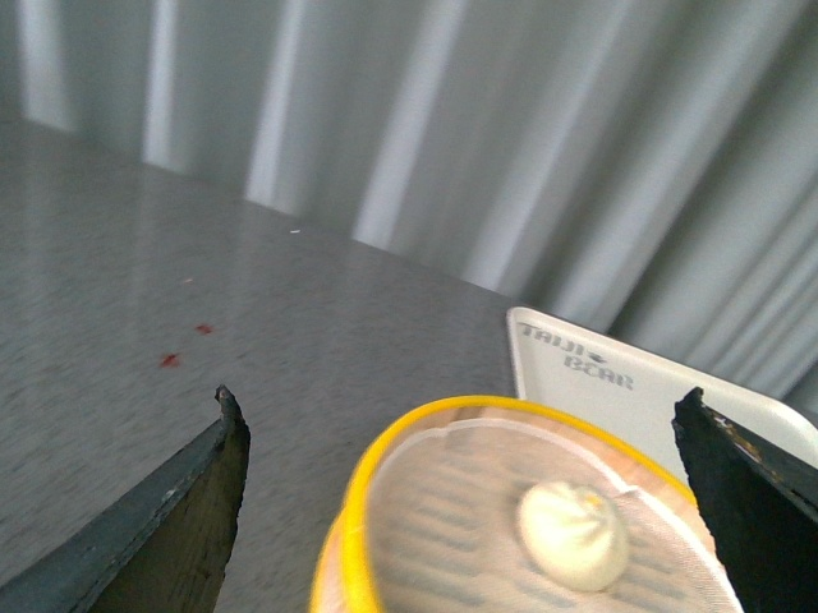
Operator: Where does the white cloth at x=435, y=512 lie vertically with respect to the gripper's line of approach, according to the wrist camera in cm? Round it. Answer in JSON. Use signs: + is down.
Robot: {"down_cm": 16}
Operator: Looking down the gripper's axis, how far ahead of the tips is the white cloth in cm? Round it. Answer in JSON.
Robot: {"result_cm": 10}
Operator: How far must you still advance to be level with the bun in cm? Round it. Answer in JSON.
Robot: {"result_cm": 9}
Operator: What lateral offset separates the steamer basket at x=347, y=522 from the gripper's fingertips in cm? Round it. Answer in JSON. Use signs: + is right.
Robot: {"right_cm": -3}
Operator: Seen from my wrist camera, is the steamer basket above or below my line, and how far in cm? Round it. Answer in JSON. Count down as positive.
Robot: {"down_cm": 11}
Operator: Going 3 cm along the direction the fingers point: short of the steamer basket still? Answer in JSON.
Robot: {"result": true}
